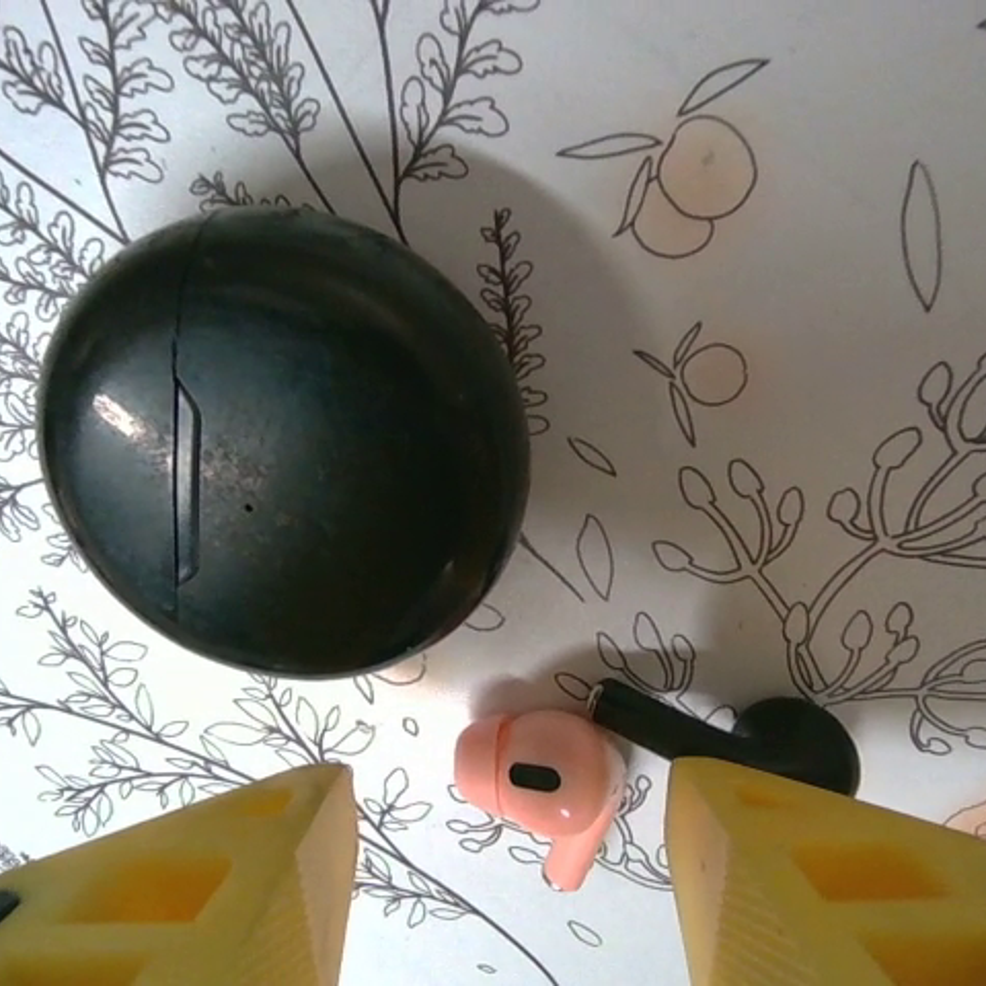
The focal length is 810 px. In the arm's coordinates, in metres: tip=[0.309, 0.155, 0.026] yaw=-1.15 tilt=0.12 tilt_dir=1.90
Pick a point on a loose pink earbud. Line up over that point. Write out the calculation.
Loose pink earbud: pixel (537, 781)
Spot straight below the gripper: (516, 760)
Error right in the image ~ 0.002 m
Error up in the image ~ -0.002 m
Image right, in the arm's axes = (cos(yaw), sin(yaw)) = (cos(-1.15), sin(-1.15)) = (0.408, -0.913)
Image up, in the arm's axes = (-sin(yaw), cos(yaw)) = (0.913, 0.408)
Move = error right * image right + error up * image up = 0.002 * (0.408, -0.913) + (-0.002) * (0.913, 0.408) = (-0.001, -0.003) m
Target = tip + move = (0.309, 0.155) + (-0.001, -0.003) = (0.308, 0.152) m
Length of the move = sqrt((-0.001)**2 + (-0.003)**2) = 0.003 m
Lined up before moving (within 0.02 m)? 0.003 < 0.02, so yes
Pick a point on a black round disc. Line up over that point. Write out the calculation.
Black round disc: pixel (280, 440)
Spot straight below the gripper: (516, 760)
Error right in the image ~ -0.020 m
Error up in the image ~ 0.045 m
Image right, in the arm's axes = (cos(yaw), sin(yaw)) = (cos(-1.15), sin(-1.15)) = (0.408, -0.913)
Image up, in the arm's axes = (-sin(yaw), cos(yaw)) = (0.913, 0.408)
Move = error right * image right + error up * image up = -0.020 * (0.408, -0.913) + 0.045 * (0.913, 0.408) = (0.033, 0.037) m
Target = tip + move = (0.309, 0.155) + (0.033, 0.037) = (0.342, 0.192) m
Length of the move = sqrt(0.033**2 + 0.037**2) = 0.050 m
Lined up before moving (within 0.02 m)? 0.050 >= 0.02, so no
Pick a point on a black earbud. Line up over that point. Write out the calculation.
Black earbud: pixel (742, 732)
Spot straight below the gripper: (516, 760)
Error right in the image ~ 0.028 m
Error up in the image ~ 0.001 m
Image right, in the arm's axes = (cos(yaw), sin(yaw)) = (cos(-1.15), sin(-1.15)) = (0.408, -0.913)
Image up, in the arm's axes = (-sin(yaw), cos(yaw)) = (0.913, 0.408)
Move = error right * image right + error up * image up = 0.028 * (0.408, -0.913) + 0.001 * (0.913, 0.408) = (0.012, -0.025) m
Target = tip + move = (0.309, 0.155) + (0.012, -0.025) = (0.321, 0.130) m
Length of the move = sqrt(0.012**2 + (-0.025)**2) = 0.028 m
Lined up before moving (within 0.02 m)? 0.028 >= 0.02, so no
